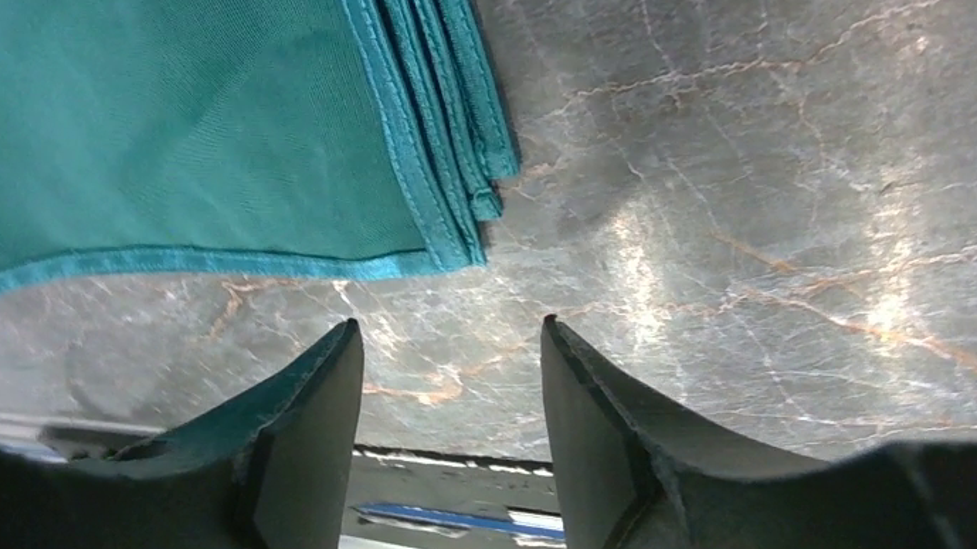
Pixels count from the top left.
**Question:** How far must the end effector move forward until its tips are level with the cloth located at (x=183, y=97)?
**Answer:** 45 mm

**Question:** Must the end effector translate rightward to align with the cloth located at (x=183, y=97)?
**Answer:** No

